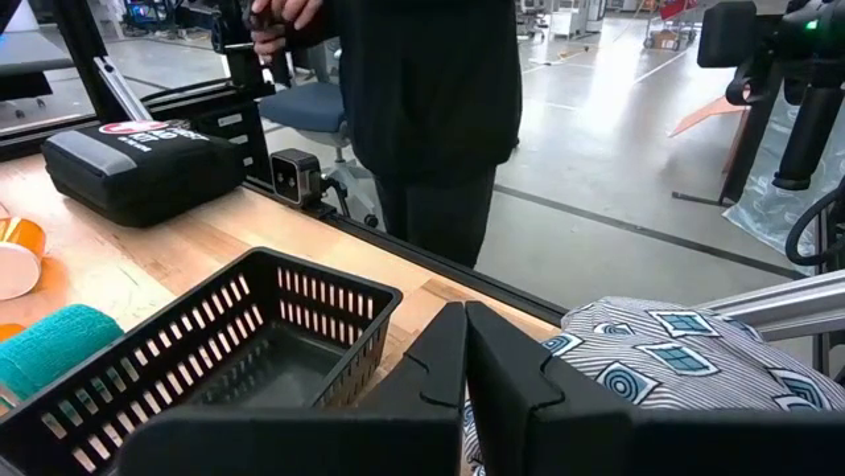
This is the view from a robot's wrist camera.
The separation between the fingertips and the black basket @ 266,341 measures 20.6 cm.
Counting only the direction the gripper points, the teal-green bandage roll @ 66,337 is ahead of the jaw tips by 10.0 cm.
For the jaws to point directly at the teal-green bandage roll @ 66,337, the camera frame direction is down.
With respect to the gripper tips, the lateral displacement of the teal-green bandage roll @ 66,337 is 20.5 cm to the left.
